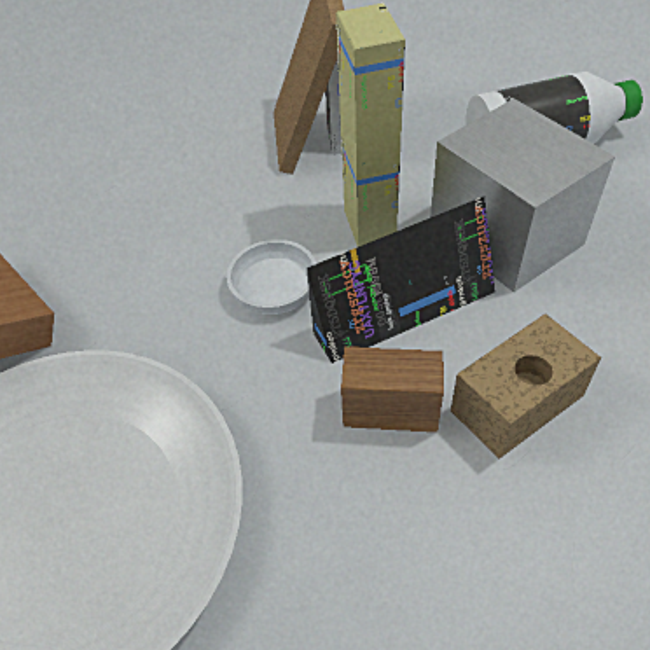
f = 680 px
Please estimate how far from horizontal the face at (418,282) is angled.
67°
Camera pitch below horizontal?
52°
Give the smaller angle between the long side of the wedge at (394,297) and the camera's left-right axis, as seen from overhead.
26°
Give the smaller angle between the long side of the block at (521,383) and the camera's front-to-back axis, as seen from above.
57°
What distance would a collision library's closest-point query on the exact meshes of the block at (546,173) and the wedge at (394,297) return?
0.4 centimeters
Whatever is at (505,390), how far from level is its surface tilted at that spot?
0°
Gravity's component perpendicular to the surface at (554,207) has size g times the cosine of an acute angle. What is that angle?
89°
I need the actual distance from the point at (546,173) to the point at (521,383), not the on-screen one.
14.4 centimeters
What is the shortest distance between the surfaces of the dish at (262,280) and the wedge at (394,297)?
2.1 centimeters
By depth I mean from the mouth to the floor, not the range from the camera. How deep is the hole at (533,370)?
1.8 centimeters
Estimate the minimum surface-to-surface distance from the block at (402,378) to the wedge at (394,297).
2.2 centimeters
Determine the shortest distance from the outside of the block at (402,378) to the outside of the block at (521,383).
0.8 centimeters
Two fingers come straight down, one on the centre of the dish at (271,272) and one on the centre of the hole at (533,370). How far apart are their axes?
19.4 centimeters
